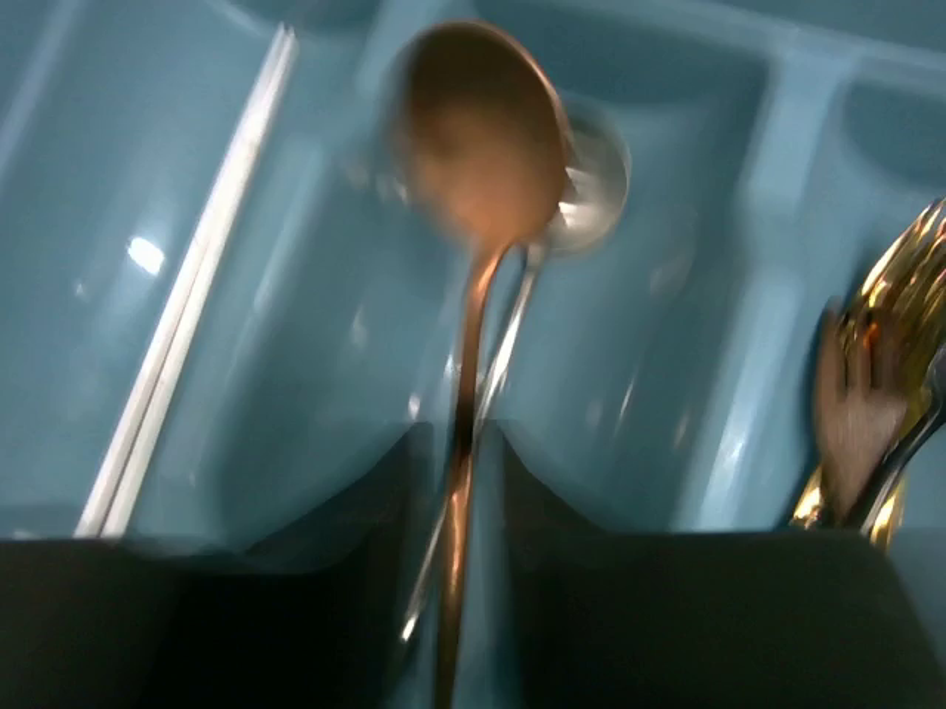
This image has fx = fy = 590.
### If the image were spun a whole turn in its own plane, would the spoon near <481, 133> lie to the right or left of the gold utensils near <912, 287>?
Left.

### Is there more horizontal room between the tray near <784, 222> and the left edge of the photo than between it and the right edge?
Yes.

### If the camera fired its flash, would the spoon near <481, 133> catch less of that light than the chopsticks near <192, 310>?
No.

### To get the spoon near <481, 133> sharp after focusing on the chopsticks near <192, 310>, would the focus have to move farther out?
No.

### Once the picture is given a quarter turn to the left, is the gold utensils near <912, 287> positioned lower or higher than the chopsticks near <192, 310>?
Higher.

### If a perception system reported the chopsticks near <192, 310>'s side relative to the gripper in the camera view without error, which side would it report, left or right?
Left.

